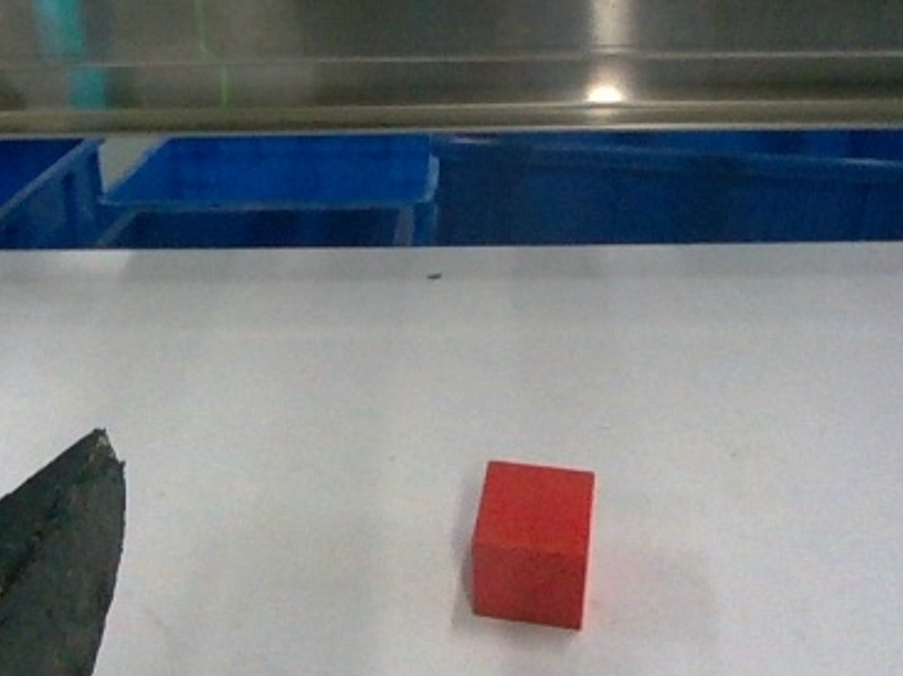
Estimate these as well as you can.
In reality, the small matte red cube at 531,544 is 36 millimeters wide.
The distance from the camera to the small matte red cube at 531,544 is 301 millimeters.
